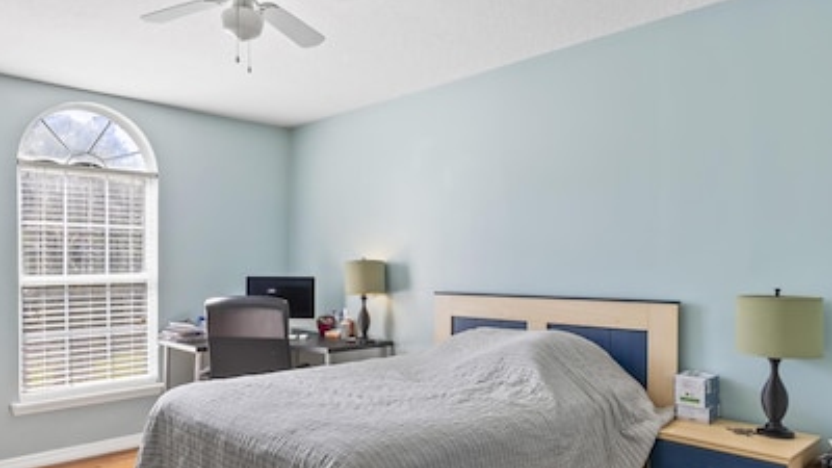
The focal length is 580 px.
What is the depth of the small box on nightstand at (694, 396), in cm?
264.6
